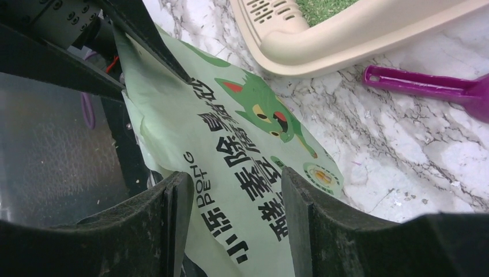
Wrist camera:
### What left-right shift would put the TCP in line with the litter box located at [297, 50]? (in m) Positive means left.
-0.062

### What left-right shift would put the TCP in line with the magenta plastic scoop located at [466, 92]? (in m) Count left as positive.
-0.253

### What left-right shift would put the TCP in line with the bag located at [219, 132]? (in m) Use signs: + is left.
0.013

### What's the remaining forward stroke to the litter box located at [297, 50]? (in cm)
16.8

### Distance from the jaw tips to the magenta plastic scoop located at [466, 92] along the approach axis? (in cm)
13.7

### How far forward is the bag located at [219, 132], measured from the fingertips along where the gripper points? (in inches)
1.5

